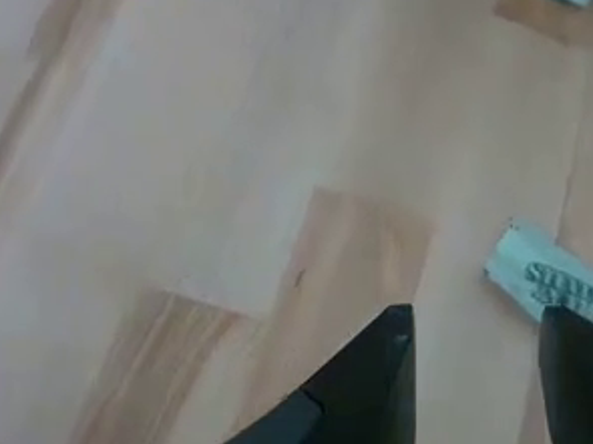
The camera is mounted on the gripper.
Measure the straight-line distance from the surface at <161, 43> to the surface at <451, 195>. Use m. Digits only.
0.117
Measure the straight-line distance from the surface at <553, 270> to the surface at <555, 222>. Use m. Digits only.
0.020
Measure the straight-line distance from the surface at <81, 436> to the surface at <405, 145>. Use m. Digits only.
0.137
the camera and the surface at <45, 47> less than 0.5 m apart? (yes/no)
Yes.
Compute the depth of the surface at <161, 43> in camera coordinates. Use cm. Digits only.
24.5
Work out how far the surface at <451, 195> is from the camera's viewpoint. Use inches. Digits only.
8.8
